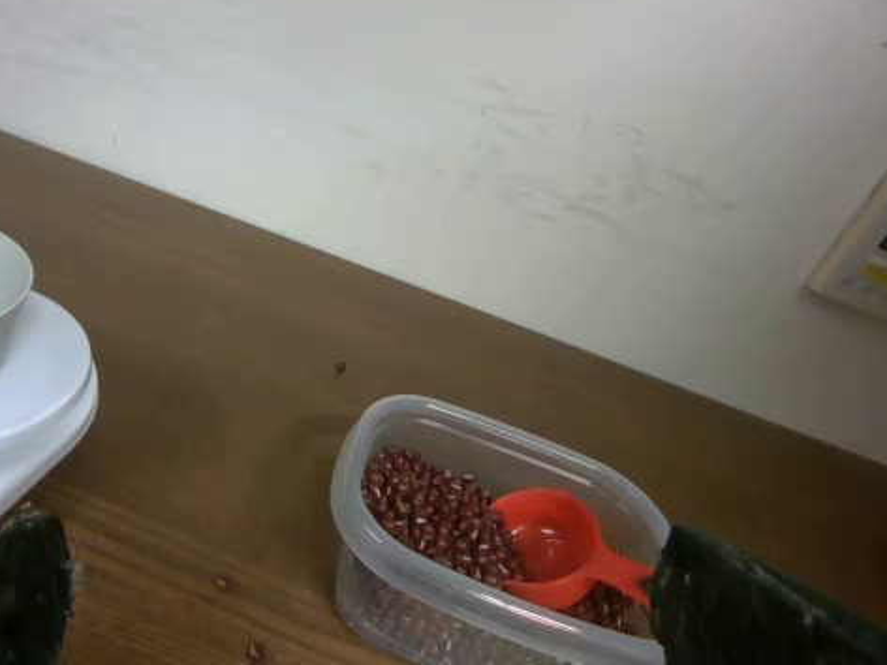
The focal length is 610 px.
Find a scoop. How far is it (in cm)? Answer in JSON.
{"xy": [570, 560], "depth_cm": 28.5}
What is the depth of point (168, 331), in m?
0.43
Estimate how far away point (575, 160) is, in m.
0.55
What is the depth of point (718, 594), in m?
0.08
